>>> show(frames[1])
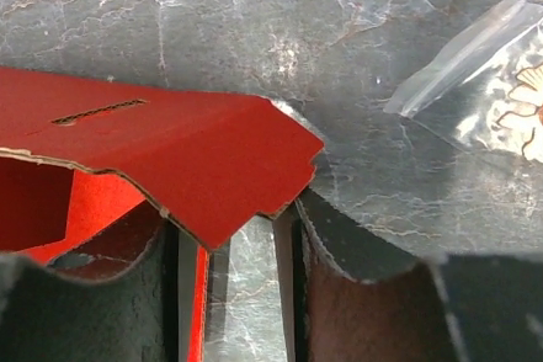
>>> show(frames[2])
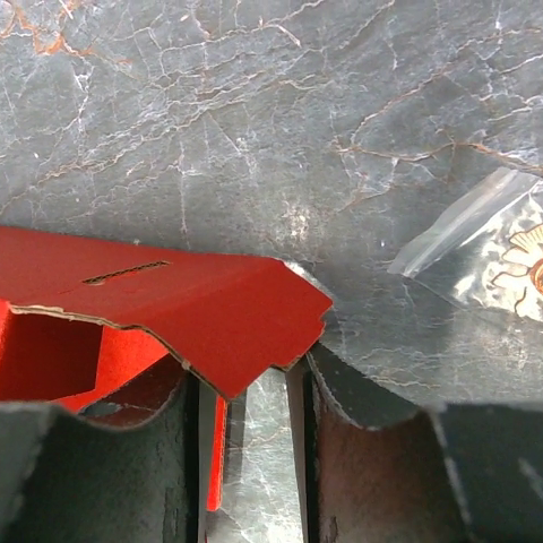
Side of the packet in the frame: right.
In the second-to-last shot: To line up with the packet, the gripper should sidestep right.
